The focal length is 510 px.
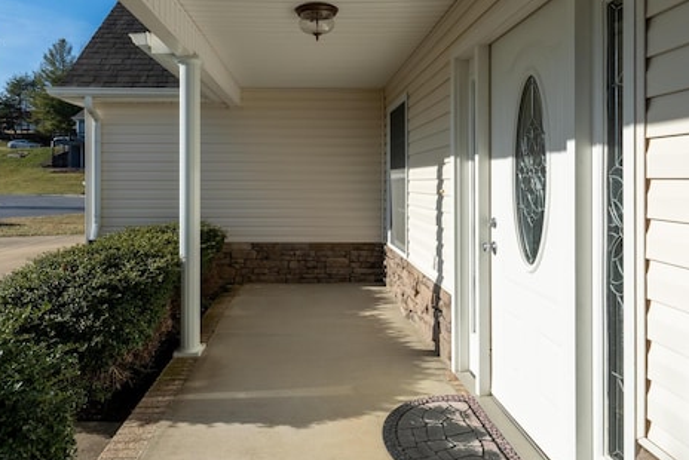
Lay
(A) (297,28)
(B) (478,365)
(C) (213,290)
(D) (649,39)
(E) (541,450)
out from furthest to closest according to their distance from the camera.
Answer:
(C) (213,290), (A) (297,28), (B) (478,365), (E) (541,450), (D) (649,39)

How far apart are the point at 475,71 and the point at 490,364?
187cm

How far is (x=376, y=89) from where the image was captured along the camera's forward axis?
22.7 feet

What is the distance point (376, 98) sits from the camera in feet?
22.8

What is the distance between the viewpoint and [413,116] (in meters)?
5.09

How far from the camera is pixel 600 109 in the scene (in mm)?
2043

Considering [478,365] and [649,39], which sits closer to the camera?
[649,39]

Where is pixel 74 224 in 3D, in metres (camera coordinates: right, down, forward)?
(-7.78, -0.15, 14.30)

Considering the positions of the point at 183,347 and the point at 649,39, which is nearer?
the point at 649,39

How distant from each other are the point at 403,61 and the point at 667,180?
13.4ft

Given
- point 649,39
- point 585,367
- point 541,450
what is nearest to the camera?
point 649,39

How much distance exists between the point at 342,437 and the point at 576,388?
129 cm

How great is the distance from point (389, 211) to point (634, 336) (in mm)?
5057

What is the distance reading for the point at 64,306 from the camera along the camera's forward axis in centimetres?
286

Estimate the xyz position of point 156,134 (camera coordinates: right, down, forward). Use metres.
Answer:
(-2.60, -1.33, 6.85)

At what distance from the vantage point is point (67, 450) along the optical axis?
70.7 inches

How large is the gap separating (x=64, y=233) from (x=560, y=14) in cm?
1323

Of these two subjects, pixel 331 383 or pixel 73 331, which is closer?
pixel 73 331

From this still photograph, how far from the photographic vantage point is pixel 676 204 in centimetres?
153

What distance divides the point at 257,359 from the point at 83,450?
147 cm

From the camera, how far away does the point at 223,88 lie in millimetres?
5570

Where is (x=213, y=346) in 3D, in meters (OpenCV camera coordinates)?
(-1.14, 1.00, 4.43)

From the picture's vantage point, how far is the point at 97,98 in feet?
21.5
